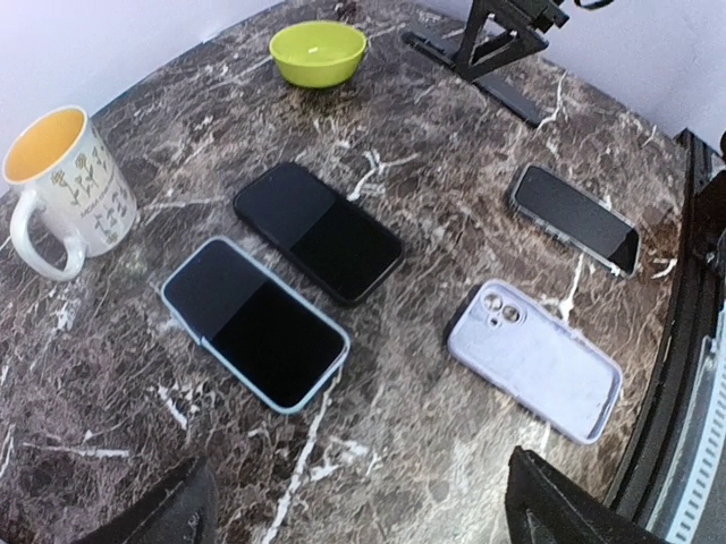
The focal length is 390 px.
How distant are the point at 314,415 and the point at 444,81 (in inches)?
16.60

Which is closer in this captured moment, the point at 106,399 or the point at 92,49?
the point at 106,399

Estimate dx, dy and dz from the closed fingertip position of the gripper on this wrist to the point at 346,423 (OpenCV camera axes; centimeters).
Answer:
(-0.8, 5.1, 16.9)

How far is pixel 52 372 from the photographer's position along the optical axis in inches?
10.30

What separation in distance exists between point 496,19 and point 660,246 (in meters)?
0.305

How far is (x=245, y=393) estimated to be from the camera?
0.268 metres

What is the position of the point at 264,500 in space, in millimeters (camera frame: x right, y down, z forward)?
(-61, 156, 232)

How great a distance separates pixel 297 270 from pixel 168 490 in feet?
0.811

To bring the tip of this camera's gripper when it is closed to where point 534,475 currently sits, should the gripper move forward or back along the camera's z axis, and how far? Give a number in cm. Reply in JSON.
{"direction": "back", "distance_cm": 1.7}

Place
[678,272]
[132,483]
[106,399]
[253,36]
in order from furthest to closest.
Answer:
[253,36]
[678,272]
[106,399]
[132,483]

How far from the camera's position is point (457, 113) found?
41.9 cm

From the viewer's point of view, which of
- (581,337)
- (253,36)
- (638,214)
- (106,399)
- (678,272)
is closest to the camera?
(106,399)

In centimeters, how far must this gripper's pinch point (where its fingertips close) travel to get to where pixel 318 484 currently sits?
17.5

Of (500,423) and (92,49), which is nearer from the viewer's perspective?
(500,423)

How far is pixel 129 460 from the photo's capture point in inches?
9.31

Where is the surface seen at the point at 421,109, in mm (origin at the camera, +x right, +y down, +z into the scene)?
(78, -190, 419)

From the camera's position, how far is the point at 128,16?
0.393 meters

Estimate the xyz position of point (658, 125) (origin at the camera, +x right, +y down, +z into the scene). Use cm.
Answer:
(52.6, -25.6, 49.4)

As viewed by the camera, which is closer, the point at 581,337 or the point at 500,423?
the point at 500,423

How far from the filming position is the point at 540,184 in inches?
14.14

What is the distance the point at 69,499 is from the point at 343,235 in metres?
0.320

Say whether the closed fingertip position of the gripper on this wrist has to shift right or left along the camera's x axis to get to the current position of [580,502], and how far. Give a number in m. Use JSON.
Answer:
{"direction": "right", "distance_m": 0.043}

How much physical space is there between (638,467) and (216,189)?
0.460 meters

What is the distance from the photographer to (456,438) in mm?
257

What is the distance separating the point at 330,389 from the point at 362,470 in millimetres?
63

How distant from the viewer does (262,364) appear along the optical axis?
0.878 ft

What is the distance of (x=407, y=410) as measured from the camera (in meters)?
0.266
